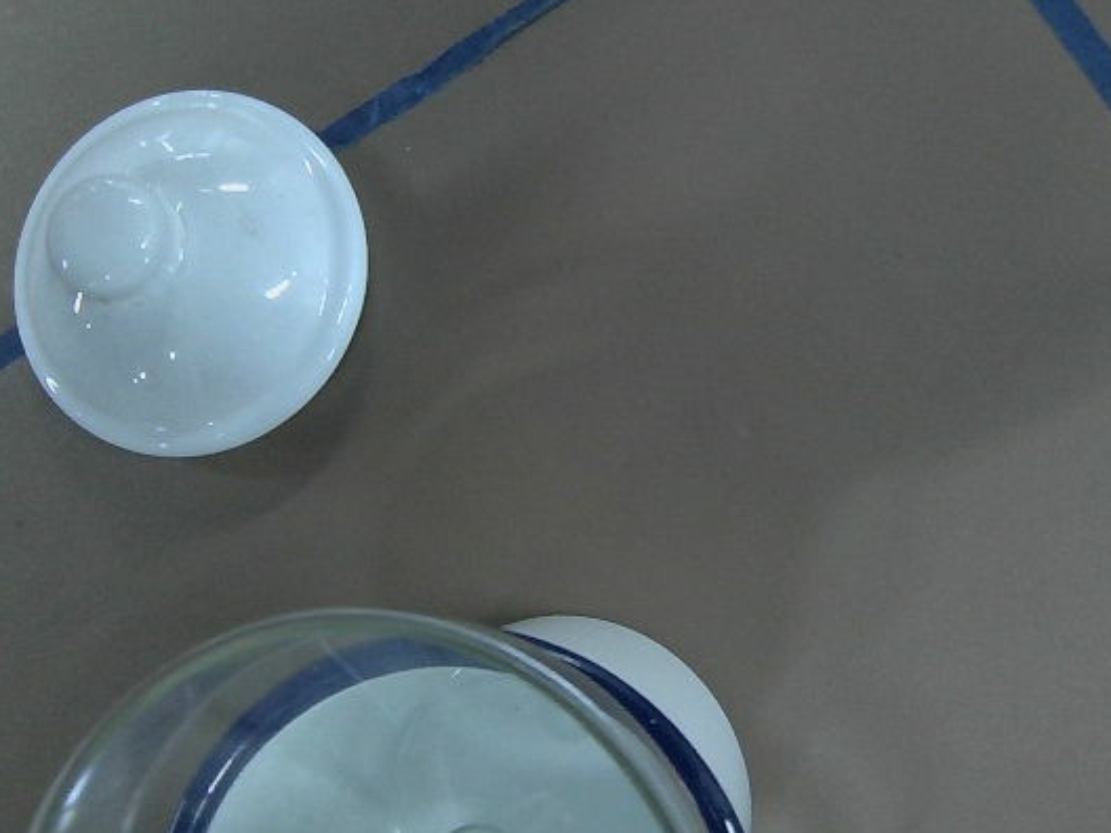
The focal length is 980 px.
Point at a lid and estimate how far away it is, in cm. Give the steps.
Location: (190, 268)
Endpoints: (190, 91), (190, 455)
Apparent span = 455 - 91 = 364 px
Actual span ≈ 10.3 cm
Distance = focal length · actual span / apparent span = 980 · 10.3 / 364 = 27.7 cm
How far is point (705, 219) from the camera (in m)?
0.276
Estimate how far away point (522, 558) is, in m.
0.272
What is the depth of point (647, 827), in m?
0.192
